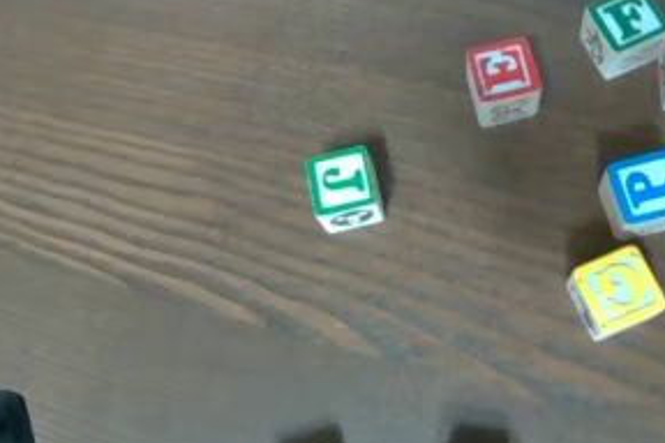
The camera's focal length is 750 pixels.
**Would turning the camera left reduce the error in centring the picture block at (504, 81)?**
no

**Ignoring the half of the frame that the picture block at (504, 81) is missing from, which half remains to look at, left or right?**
right

